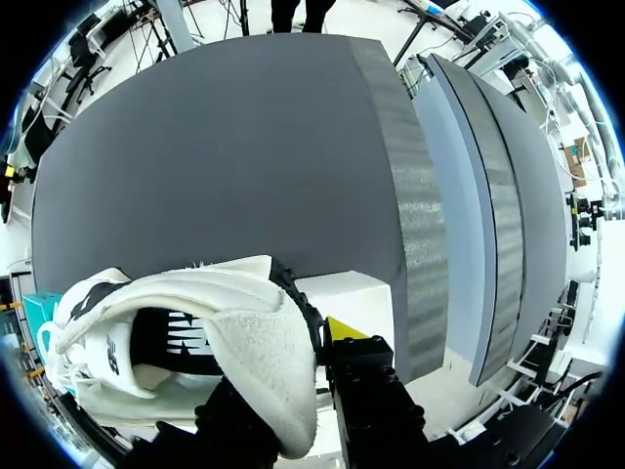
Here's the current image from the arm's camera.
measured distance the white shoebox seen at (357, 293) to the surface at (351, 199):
19.8 centimetres
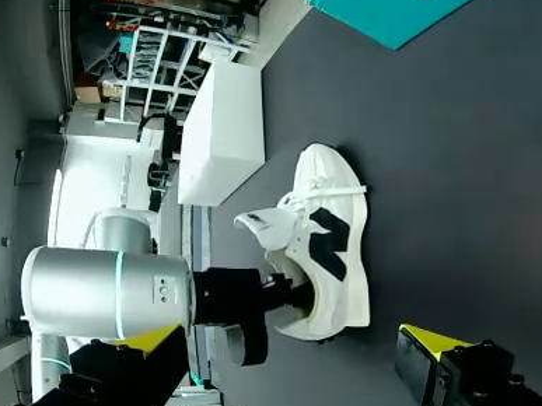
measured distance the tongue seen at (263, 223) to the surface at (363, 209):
13.8 centimetres
